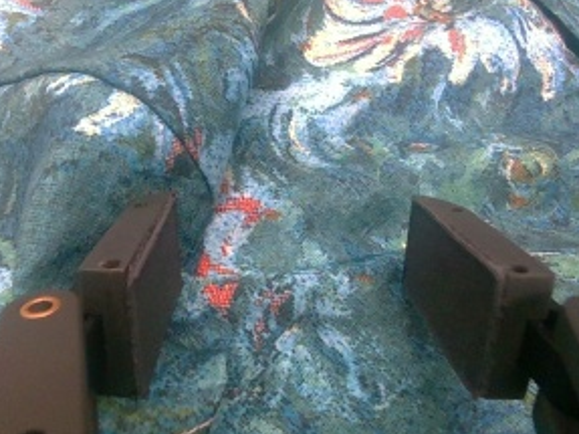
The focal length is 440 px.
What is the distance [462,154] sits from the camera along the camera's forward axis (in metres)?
0.143

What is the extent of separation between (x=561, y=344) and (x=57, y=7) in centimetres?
16.8

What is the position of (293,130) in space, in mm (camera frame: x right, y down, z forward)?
(1, -27, 136)

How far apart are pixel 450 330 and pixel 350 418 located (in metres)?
0.034

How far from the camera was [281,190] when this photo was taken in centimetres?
12.5

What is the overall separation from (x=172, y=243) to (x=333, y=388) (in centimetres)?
5.0

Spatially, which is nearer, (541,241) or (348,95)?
(541,241)

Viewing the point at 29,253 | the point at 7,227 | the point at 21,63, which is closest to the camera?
the point at 29,253

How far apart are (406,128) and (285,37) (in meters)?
0.054

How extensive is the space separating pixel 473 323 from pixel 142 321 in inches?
2.17

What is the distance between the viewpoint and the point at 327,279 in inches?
4.50

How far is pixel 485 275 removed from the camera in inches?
2.86

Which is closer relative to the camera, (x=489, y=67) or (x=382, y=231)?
(x=382, y=231)

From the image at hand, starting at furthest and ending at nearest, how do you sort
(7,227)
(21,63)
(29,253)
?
1. (21,63)
2. (7,227)
3. (29,253)

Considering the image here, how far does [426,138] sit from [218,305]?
0.283 feet

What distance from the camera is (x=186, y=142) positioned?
0.308 ft

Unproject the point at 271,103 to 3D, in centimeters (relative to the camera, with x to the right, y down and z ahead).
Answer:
(-0.6, -3.6, 13.9)

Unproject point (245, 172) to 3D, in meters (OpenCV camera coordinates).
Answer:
(-0.013, -0.013, 0.125)

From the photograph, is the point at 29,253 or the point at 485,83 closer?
the point at 29,253

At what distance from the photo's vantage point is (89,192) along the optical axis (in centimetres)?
8.6

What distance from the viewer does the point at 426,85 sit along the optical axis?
0.509 ft

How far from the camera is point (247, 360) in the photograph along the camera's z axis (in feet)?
0.331

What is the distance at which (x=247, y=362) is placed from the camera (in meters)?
0.101
